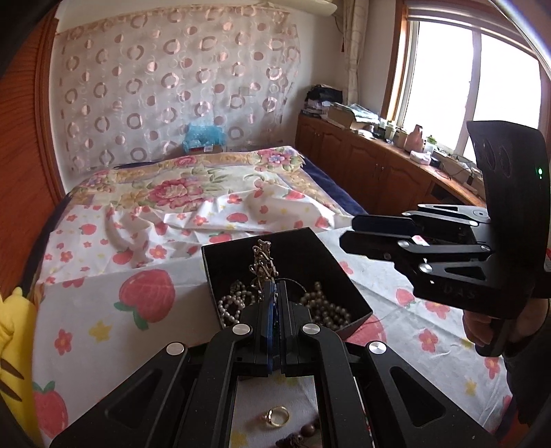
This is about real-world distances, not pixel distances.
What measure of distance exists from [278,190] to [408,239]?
73.7 cm

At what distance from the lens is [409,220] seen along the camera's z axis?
0.144 meters

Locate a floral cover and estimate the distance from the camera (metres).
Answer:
(179,186), 0.945 metres

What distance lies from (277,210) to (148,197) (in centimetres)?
60.0

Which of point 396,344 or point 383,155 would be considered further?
point 383,155

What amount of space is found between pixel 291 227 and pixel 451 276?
0.660 metres

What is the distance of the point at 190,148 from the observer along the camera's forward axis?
5.334ft

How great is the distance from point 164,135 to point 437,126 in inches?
92.78

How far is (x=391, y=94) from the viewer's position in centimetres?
135.9

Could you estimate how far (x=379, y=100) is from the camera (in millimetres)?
1485

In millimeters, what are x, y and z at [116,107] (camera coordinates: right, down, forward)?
(-1324, -1060, 1145)

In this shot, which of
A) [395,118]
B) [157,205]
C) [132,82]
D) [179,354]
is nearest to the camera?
[179,354]

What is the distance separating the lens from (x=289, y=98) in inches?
70.45

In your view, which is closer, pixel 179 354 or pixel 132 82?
pixel 179 354

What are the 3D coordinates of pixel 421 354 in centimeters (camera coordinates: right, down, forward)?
(17.9, 14.7, 18.3)

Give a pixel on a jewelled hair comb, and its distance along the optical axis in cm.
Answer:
(263, 261), 16.0 cm

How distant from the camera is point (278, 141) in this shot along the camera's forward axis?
6.724ft

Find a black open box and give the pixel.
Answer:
[358, 310]

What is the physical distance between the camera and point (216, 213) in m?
0.791

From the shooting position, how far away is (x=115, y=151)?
137.5 cm

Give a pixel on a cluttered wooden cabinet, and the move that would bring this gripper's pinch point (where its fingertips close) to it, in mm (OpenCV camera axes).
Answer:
[378, 155], offset (728, -592, 1156)

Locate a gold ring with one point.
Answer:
[277,415]
